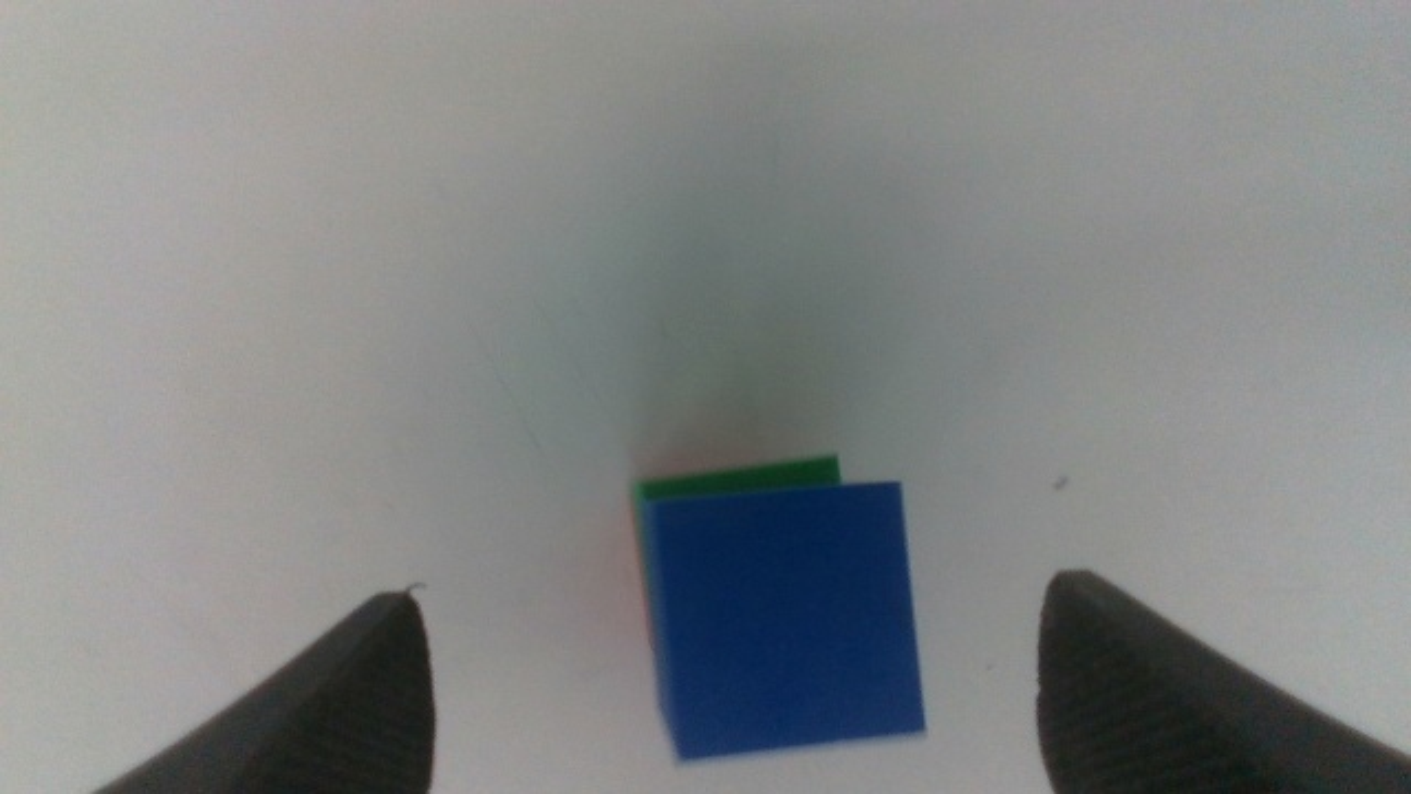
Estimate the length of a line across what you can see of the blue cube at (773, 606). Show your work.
Real size ≈ 5.7 cm
Edge pixels: (651, 621), (912, 590)
Apparent size = √((912 - 651)² + (621 - 590)²) = 263 px
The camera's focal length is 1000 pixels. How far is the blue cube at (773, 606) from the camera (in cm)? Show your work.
Distance = focal length · real size / apparent size = 1000 · 5.7 / 263 = 21.7 cm
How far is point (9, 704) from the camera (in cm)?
29.9
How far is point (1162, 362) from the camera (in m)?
0.344
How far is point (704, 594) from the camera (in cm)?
20.9
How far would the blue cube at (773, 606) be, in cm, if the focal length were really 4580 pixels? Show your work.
Distance = focal length · real size / apparent size = 4580 · 5.7 / 263 = 99.3 cm
